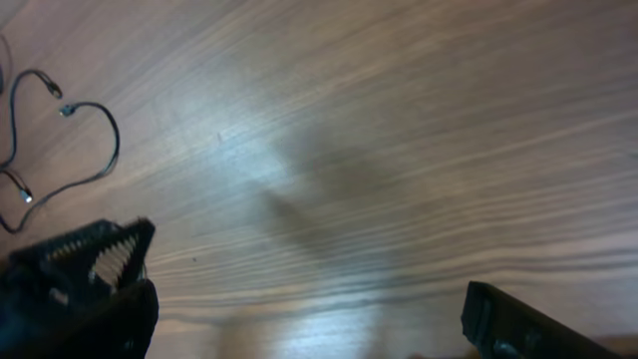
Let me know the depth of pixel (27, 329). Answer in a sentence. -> I'd say 211 millimetres.
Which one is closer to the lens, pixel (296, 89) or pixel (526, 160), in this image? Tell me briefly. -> Pixel (526, 160).
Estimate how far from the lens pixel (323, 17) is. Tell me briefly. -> Close to 377 millimetres.
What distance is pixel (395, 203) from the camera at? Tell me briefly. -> Close to 373 millimetres.
